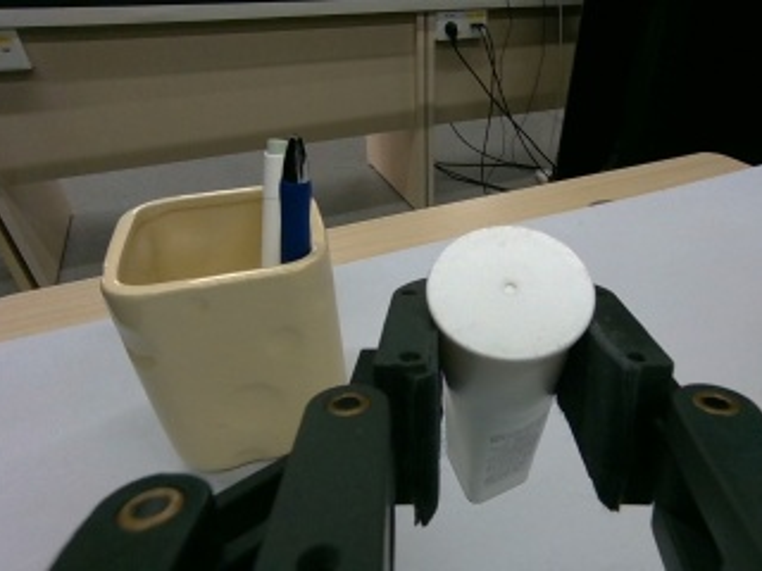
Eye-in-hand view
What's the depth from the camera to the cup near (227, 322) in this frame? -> 19.7 centimetres
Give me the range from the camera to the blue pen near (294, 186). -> 19.3 centimetres
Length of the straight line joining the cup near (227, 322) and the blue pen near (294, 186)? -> 5.8 centimetres
